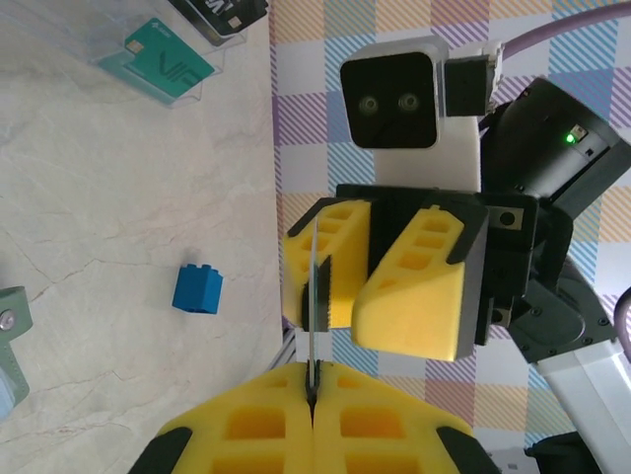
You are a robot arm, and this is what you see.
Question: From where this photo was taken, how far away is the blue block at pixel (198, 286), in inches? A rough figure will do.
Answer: The depth is 14 in.

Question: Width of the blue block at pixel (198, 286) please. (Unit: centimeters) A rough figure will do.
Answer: That'd be about 4 cm.

